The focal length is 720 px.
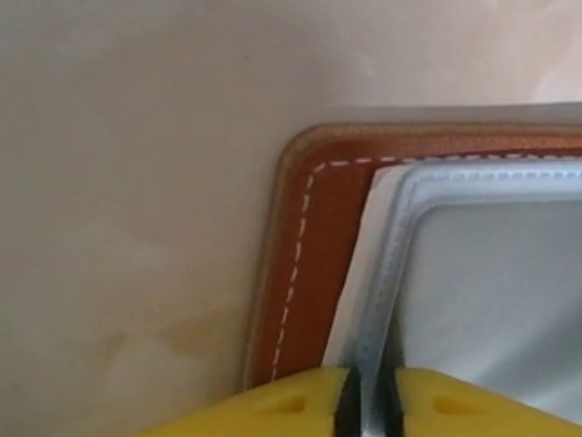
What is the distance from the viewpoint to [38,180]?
0.067 metres

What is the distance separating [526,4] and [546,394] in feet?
0.199

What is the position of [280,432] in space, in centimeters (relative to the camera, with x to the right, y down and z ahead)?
(-0.1, 2.1, 7.4)

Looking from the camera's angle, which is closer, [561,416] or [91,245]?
[91,245]

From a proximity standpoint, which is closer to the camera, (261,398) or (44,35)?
(44,35)

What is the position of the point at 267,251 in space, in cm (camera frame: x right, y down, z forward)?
(-0.2, 0.3, 8.1)

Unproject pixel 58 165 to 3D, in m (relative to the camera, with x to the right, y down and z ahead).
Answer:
(-0.021, -0.005, 0.067)

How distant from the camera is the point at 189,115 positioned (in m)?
0.069

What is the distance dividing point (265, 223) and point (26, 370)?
1.12 inches

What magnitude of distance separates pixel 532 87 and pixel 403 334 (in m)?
0.035

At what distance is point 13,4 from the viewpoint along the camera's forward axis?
58 millimetres

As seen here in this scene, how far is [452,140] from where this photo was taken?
81 mm

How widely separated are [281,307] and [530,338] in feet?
0.129

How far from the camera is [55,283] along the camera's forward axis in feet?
0.241

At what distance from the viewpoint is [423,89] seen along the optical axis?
78 millimetres

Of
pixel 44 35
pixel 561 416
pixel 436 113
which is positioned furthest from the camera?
pixel 561 416

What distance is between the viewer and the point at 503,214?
89 millimetres

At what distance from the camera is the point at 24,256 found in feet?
0.231

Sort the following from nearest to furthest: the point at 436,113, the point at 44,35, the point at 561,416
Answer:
the point at 44,35, the point at 436,113, the point at 561,416

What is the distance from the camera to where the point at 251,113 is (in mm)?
71

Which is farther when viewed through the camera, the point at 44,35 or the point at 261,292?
the point at 261,292

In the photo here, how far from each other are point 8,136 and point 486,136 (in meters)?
0.051
